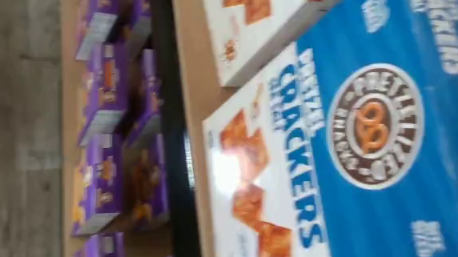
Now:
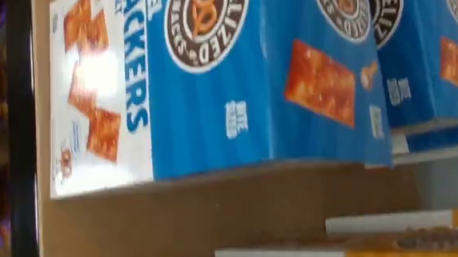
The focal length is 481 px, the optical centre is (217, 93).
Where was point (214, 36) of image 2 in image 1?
[387, 154]
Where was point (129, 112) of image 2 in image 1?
[301, 228]
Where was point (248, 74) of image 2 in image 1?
[436, 193]
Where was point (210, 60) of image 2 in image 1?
[388, 178]
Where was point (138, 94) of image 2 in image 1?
[309, 210]
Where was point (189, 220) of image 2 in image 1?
out of view
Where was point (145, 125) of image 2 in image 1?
[320, 241]
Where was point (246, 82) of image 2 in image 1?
[434, 202]
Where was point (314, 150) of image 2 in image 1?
out of view
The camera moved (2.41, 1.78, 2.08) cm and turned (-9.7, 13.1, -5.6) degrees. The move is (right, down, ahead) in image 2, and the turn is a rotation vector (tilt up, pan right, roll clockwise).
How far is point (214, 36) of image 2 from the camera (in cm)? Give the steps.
Same point in image 1: (387, 154)
Lens distortion: small
Corrected for the turn = (387, 154) rotated by (9.7, -13.1, 5.6) degrees = (267, 81)
Parallax in x = 267 - 214 = 53 px
Pixels from centre = 267 - 217 = 50 px
Depth = (focal length * move right - pixels from centre * move ahead) / parallax = (481 * 2.41 - 50 * 2.08) / 53 = (1159.21 - 104) / 53 = 1055.21 / 53 = 19.9 cm
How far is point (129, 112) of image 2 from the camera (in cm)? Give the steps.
Same point in image 1: (301, 228)
Lens distortion: small
Corrected for the turn = (301, 228) rotated by (9.7, -13.1, 5.6) degrees = (180, 144)
Parallax in x = 180 - 129 = 51 px
Pixels from centre = 180 - 217 = -37 px
Depth = (focal length * move right - pixels from centre * move ahead) / parallax = (481 * 2.41 - (-37) * 2.08) / 51 = (1159.21 - (-76.96)) / 51 = 1236.17 / 51 = 24.2 cm
